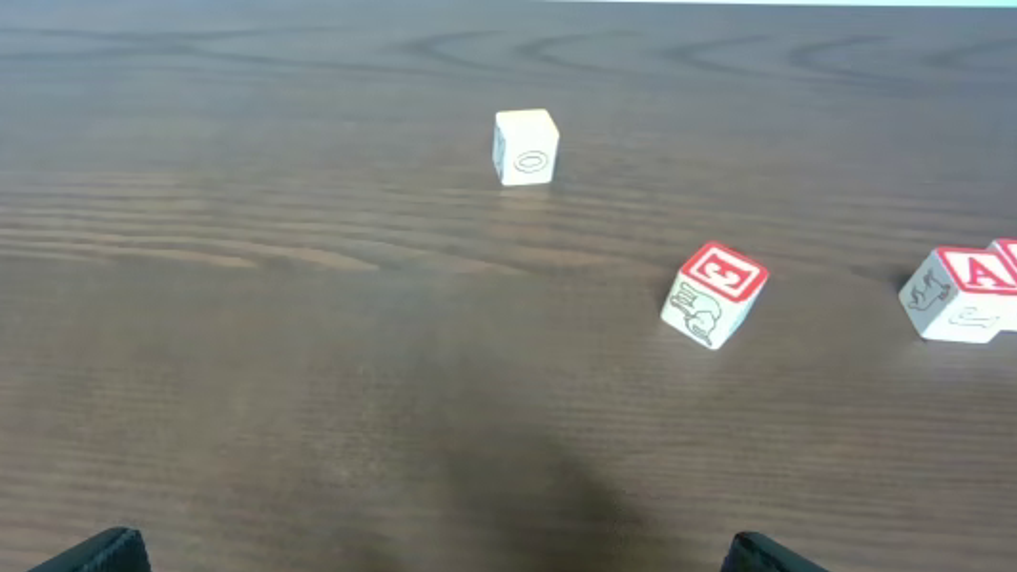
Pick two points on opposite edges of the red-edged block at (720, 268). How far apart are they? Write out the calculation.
Actual size ≈ 3.0 cm
Edges: (696, 254), (759, 291)
Size in the image = √((759 - 696)² + (291 - 254)²) = 73 px
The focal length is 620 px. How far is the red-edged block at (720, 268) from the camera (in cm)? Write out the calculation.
Depth = focal length · actual size / size in the image = 620 · 3.0 / 73 = 25.5 cm
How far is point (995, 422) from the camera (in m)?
0.254
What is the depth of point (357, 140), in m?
0.392
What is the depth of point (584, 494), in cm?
23.4
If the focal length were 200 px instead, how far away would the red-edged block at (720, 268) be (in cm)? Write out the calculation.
Depth = focal length · actual size / size in the image = 200 · 3.0 / 73 = 8.2 cm
